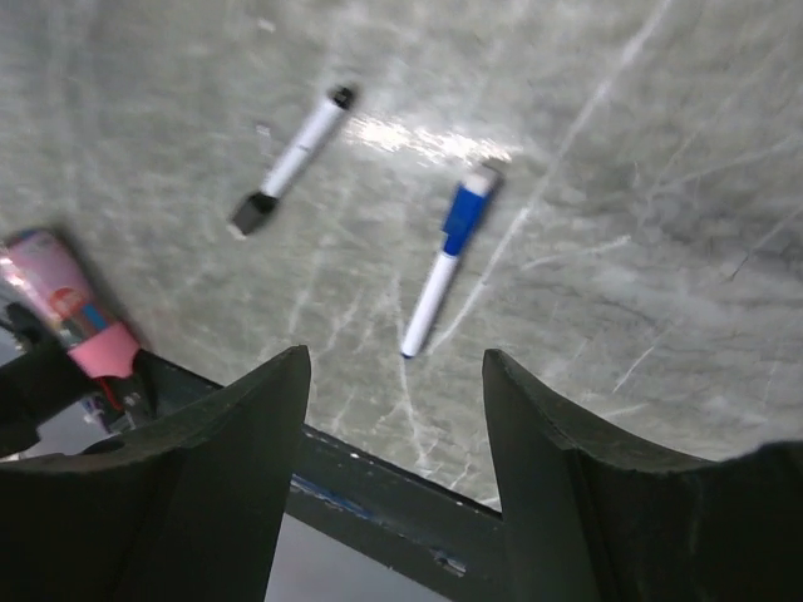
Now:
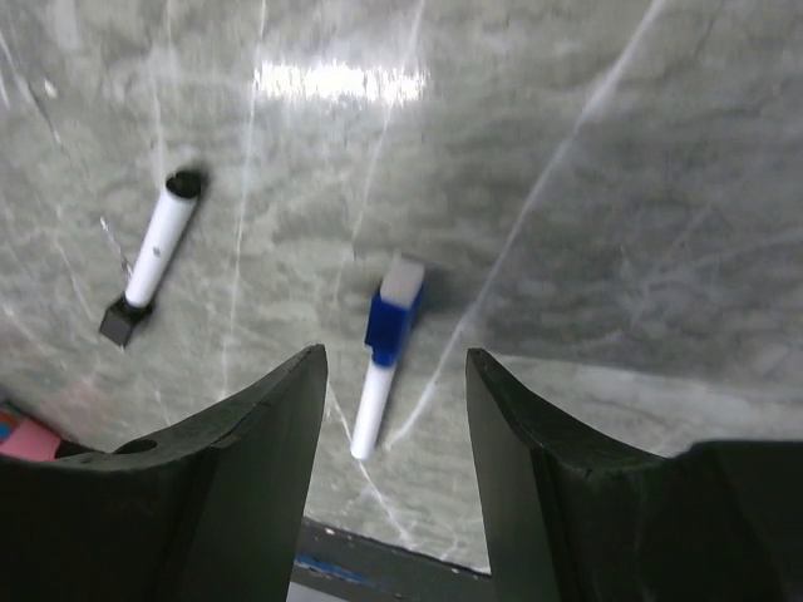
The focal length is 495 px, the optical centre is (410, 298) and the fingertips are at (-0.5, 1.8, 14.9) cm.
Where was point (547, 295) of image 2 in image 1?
[580, 202]
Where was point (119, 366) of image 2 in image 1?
[224, 265]
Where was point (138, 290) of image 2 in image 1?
[277, 181]
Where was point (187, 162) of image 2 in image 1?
[346, 84]
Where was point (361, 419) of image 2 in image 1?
[415, 322]
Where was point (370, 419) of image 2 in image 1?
[421, 322]
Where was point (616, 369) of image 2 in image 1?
[622, 271]
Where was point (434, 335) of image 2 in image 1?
[492, 236]
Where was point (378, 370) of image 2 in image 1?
[441, 267]
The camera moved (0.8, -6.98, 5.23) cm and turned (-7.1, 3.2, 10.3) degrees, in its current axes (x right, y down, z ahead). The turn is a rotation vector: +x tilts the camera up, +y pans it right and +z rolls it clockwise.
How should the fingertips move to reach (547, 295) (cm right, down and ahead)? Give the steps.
Match in image 1: (580, 202)
Lens distortion: small
Corrected for the turn = (580, 202) rotated by (7.1, -3.2, -10.3) degrees = (530, 112)
Shift in y = 112 - 295 = -183 px
Pixels from centre = 112 - 298 = -186 px
Depth = (focal length * move down - pixels from centre * move ahead) / shift = (495 * (-6.98) - (-186) * 5.23) / (-183) = (-3455.1 - (-972.78)) / (-183) = -2482.32 / (-183) = 13.6 cm
Right of the camera = (x - centre x) * depth / focal length = (547 - 410) * 13.6 / 495 = 3.8 cm
Down from the camera = (y - centre y) * depth / focal length = (295 - 298) * 13.6 / 495 = -0.1 cm
From the fingertips = (right, down, depth) - fingertips = (3.8, -0.1, 13.6) - (-0.5, 1.8, 14.9) = (4.3, -1.9, -1.3) cm
Between the fingers? no
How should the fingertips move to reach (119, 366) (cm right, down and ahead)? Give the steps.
Match in image 1: (224, 265)
Lens distortion: small
Corrected for the turn = (224, 265) rotated by (7.1, -3.2, -10.3) degrees = (181, 239)
Shift in y = 239 - 366 = -127 px
Pixels from centre = 239 - 298 = -59 px
Depth = (focal length * move down - pixels from centre * move ahead) / shift = (495 * (-6.98) - (-59) * 5.23) / (-127) = (-3455.1 - (-308.57)) / (-127) = -3146.53 / (-127) = 24.8 cm
Right of the camera ~ -14.7 cm
Down from the camera ~ 3.5 cm
From the fingertips = (right, down, depth) - fingertips = (-14.7, 3.5, 24.8) - (-0.5, 1.8, 14.9) = (-14.2, 1.7, 9.9) cm
Between the fingers? no
